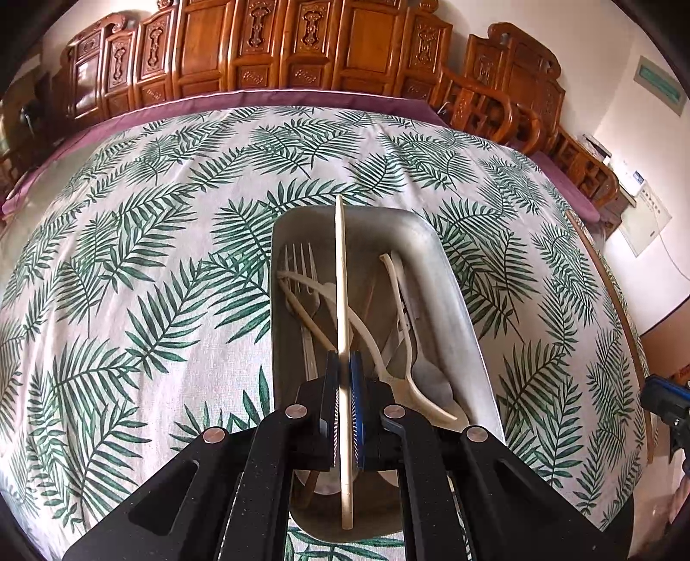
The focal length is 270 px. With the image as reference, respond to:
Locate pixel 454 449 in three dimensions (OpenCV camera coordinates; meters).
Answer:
(0.035, 0.049, 0.068)

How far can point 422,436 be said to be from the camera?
68 mm

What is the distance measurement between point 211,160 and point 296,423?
0.355m

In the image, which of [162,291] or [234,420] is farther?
[162,291]

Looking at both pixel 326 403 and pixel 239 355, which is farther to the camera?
pixel 239 355

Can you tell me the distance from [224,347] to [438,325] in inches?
6.35

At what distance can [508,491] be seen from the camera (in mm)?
47

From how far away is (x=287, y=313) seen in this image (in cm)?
18.6

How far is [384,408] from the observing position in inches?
3.19

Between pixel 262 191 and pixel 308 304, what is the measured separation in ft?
0.521

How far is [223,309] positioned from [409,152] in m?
0.361

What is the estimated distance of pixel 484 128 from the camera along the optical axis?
64.1 cm

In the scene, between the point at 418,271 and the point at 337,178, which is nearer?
the point at 418,271

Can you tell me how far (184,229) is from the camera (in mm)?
227

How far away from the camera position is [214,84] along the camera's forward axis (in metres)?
0.753

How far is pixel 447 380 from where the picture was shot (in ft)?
0.588

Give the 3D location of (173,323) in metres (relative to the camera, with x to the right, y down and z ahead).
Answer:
(-0.136, 0.023, 0.178)

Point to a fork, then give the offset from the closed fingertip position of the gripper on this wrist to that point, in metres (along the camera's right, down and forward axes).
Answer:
[312,303], offset (-0.023, -0.028, 0.060)
